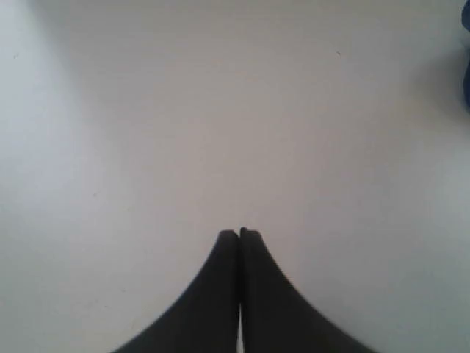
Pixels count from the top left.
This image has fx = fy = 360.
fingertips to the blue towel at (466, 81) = 31.9 cm.
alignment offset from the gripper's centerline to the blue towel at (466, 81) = 21.2 cm to the right, then 2.1 cm up.
